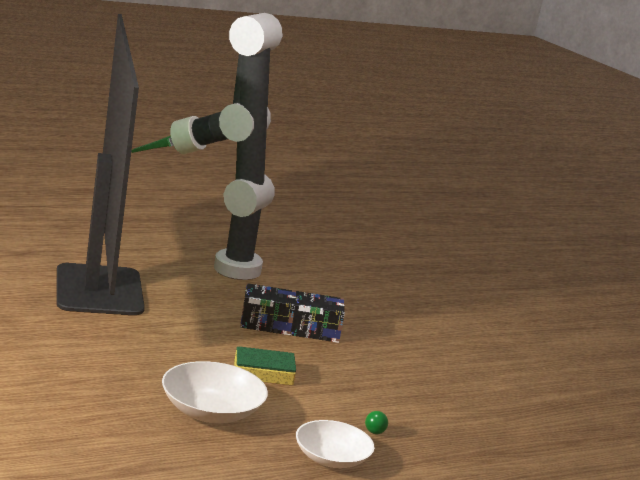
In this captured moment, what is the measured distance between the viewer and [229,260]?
8.359 ft

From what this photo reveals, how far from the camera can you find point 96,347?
2.139 metres

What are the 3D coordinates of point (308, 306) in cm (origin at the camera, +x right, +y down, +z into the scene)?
(-2.3, 13.0, 230.7)

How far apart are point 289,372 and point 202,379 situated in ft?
0.543

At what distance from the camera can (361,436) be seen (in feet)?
6.389

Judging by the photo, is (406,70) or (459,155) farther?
(406,70)

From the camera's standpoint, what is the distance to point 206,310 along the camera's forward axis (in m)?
2.370

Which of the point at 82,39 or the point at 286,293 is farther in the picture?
the point at 82,39

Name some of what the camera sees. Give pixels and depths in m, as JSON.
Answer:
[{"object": "bowl", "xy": [214, 391], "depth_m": 2.042}, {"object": "sponge", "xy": [267, 364], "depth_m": 2.118}]

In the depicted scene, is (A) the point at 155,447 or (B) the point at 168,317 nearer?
(A) the point at 155,447

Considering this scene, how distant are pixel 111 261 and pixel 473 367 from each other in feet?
2.462

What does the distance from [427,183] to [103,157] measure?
1.406 meters

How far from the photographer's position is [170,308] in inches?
92.53

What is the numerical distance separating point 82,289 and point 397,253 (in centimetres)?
85.0

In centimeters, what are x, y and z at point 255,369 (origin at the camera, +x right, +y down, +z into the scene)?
(-11.6, 23.2, 211.0)

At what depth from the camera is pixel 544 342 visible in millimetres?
2510

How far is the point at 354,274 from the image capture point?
2.692 m

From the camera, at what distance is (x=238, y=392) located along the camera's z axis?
2038 millimetres
